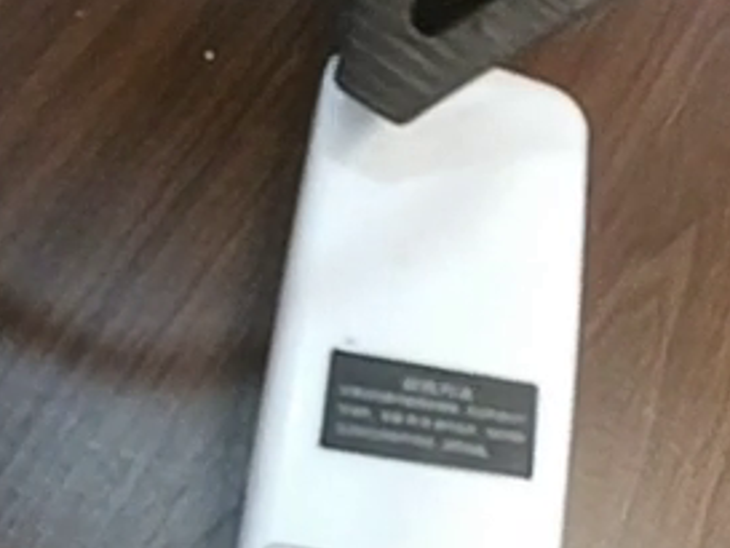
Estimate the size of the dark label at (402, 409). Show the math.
True span ≈ 3.6 cm
Opposite edges: (328, 398), (534, 431)
Span in pixels = √((534 - 328)² + (431 - 398)²) = 209 px
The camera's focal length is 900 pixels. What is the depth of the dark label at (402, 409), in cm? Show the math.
Depth = focal length × true span / span in pixels = 900 × 3.6 / 209 = 15.5 cm
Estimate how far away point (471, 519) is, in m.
0.147
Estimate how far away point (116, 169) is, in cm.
17.0
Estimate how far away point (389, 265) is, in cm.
15.5
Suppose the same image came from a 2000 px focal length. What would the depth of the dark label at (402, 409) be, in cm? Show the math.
Depth = focal length × true span / span in pixels = 2000 × 3.6 / 209 = 34.4 cm
